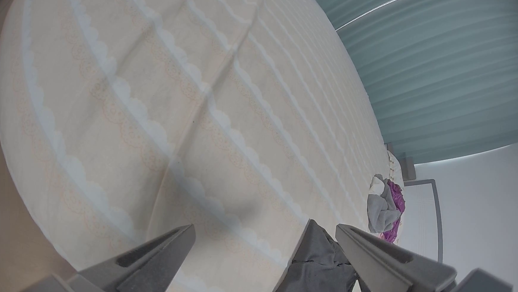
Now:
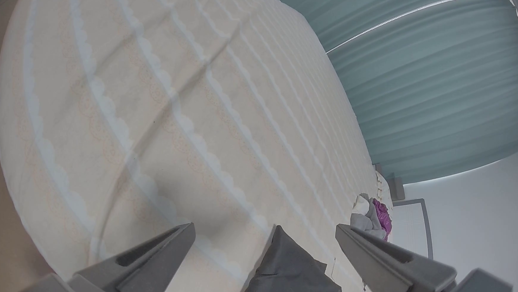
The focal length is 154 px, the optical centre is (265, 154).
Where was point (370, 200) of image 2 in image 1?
[385, 181]
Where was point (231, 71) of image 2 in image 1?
[256, 60]
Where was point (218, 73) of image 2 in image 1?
[244, 62]
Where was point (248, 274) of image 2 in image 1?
[287, 259]
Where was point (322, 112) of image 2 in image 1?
[339, 95]
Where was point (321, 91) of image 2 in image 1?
[336, 72]
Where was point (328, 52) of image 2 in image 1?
[337, 30]
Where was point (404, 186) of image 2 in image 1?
[415, 166]
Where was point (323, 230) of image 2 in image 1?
[345, 212]
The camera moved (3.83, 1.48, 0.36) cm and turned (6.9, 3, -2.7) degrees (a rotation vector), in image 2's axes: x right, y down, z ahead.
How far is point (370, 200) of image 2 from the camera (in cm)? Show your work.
Match in image 1: (385, 181)
Lens distortion: too large to triangulate
Depth by eye ≈ 62.2 cm
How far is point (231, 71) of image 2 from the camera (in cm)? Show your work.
Match in image 1: (256, 60)
Lens distortion: too large to triangulate
Depth by eye ≈ 24.3 cm
